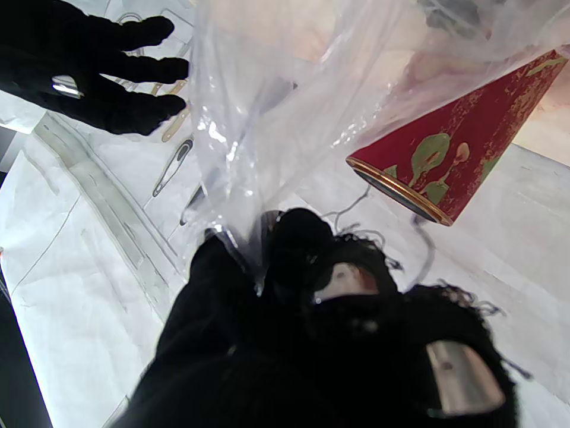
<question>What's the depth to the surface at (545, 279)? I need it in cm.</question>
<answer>37.4 cm, roughly.</answer>
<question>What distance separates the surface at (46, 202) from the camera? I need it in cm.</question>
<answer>Depth: 93.1 cm.</answer>
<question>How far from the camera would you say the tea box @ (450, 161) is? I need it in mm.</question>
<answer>Maybe 206 mm.</answer>
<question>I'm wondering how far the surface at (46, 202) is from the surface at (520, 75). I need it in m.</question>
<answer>The distance is about 1.082 m.</answer>
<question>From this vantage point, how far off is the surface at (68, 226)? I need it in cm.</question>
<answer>It's 84.9 cm away.</answer>
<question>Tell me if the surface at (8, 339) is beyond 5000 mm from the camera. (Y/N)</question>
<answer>N.</answer>
